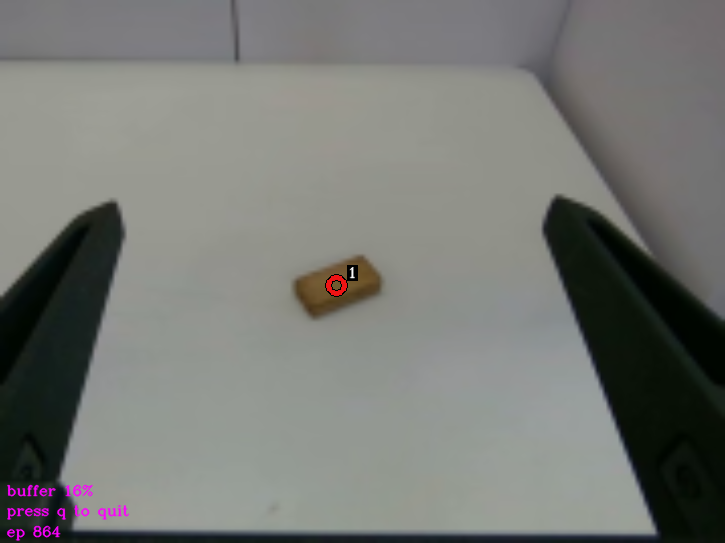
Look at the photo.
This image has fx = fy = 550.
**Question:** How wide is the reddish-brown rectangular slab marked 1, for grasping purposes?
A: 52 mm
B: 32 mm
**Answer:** B: 32 mm

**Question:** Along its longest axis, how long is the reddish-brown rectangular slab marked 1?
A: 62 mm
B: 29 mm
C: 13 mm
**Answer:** A: 62 mm

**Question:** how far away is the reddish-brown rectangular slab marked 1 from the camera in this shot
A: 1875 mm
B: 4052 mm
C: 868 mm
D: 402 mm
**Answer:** D: 402 mm

